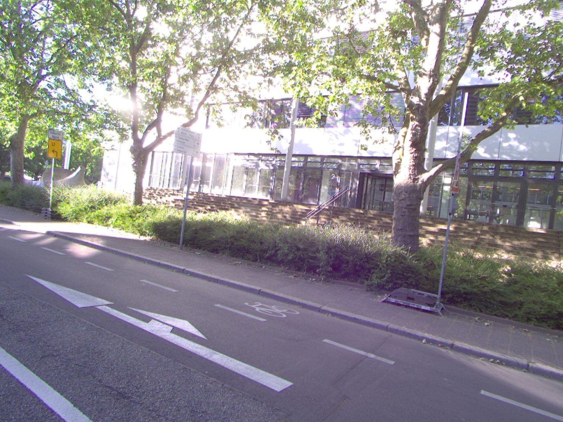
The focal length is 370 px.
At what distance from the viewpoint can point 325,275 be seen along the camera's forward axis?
8.88 meters

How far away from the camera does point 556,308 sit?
21.2ft

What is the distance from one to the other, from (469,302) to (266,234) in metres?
5.24

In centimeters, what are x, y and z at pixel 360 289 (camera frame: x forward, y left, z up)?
(826, -179, -171)

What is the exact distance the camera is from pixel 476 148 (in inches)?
342

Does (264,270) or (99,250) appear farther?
(99,250)

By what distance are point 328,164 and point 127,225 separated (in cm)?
1464

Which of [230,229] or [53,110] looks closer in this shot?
[230,229]

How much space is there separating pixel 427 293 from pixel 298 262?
338 centimetres

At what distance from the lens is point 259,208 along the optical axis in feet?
65.3

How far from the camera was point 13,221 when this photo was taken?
45.7ft

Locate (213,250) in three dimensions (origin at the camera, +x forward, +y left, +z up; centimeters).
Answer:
(1104, 200, -115)

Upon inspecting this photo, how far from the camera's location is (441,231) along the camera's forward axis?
14.8m

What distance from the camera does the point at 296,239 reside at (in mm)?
9758

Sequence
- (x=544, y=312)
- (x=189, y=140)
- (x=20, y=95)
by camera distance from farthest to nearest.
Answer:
1. (x=20, y=95)
2. (x=189, y=140)
3. (x=544, y=312)

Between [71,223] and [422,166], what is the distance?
43.5 ft

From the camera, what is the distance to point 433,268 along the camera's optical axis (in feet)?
27.2

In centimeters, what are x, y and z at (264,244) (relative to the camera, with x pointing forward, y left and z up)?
(1028, 46, -91)

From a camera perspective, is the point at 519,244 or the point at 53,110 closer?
the point at 519,244

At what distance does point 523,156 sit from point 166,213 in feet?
54.4

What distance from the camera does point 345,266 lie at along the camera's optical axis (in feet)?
28.4

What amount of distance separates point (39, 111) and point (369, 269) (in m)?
20.7

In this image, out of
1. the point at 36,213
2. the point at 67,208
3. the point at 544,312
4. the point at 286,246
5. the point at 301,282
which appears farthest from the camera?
the point at 36,213
